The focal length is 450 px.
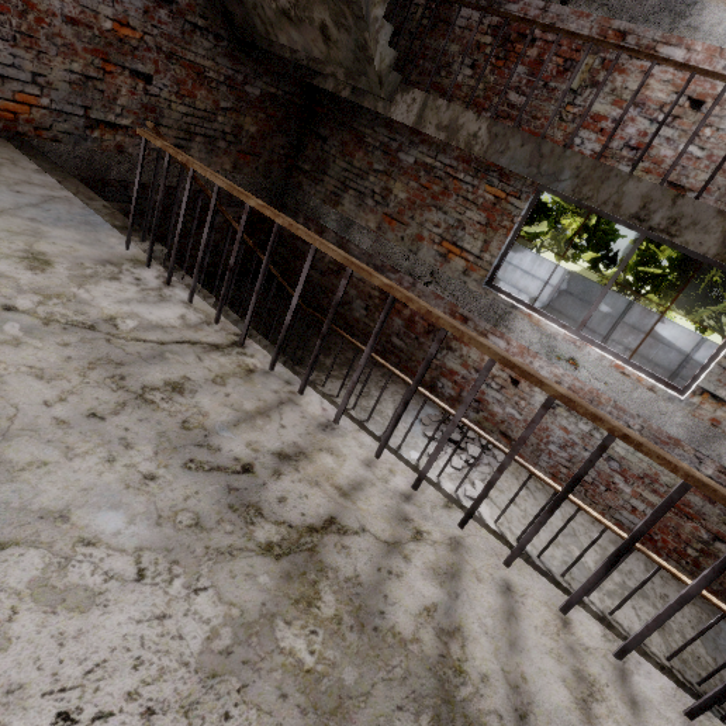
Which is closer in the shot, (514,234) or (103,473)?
(103,473)

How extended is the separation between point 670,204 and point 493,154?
1.49m

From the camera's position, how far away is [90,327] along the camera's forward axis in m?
2.28

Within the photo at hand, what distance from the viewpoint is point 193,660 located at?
1278 mm

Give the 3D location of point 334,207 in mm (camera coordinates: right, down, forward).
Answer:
(-456, -2451, 6942)

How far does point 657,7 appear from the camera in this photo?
4.38 m

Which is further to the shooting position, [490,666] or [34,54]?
[34,54]

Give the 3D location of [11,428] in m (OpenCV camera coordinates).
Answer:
(-1.28, 0.23, 1.64)

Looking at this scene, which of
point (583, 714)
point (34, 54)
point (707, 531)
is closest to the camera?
point (583, 714)

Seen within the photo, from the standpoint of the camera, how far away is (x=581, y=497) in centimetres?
587

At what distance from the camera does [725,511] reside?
5.06m

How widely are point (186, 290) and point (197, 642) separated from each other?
2.22 meters

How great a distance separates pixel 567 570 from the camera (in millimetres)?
4600

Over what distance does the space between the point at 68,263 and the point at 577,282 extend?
68.5ft

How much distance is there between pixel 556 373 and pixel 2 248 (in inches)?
219

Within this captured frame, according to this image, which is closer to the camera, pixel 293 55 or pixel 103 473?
pixel 103 473

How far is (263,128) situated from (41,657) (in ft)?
21.8

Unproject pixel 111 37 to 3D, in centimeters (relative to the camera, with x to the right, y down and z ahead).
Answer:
(-251, -326, 431)

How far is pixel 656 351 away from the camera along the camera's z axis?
1896cm

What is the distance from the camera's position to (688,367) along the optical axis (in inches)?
728

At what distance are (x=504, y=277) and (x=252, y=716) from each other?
72.4ft

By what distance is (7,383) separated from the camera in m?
1.79

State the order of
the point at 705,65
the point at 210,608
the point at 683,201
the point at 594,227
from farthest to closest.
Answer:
the point at 594,227
the point at 705,65
the point at 683,201
the point at 210,608
